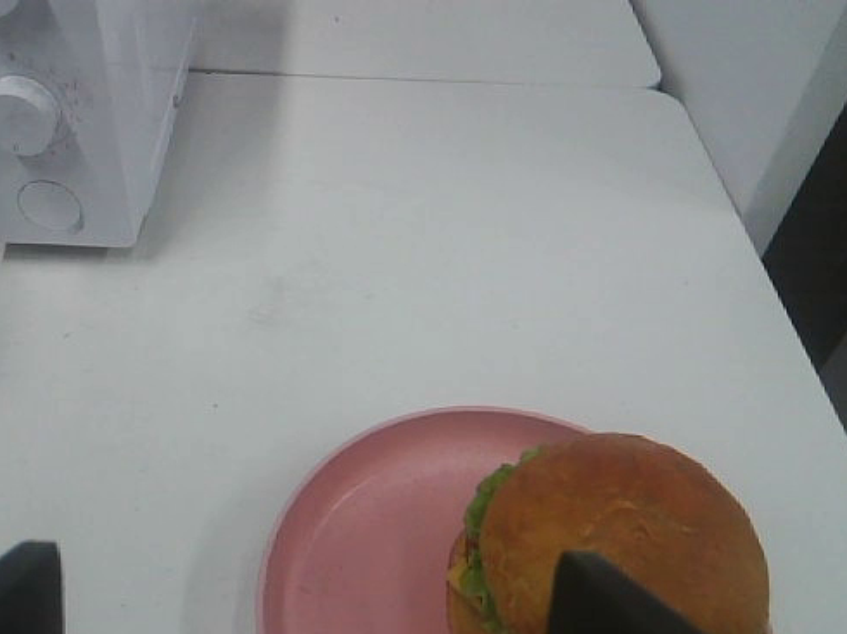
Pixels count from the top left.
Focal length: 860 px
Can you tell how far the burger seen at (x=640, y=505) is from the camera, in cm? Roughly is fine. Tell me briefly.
About 30 centimeters from the camera.
